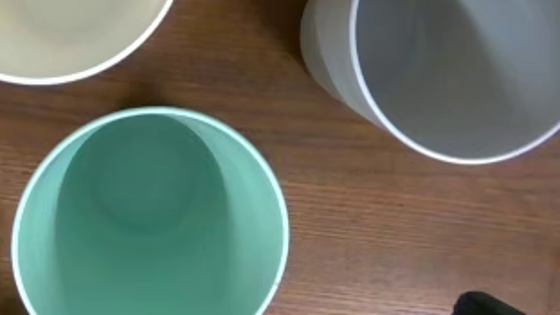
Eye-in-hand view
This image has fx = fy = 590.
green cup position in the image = (x=150, y=242)
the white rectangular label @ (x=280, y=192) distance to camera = not in frame
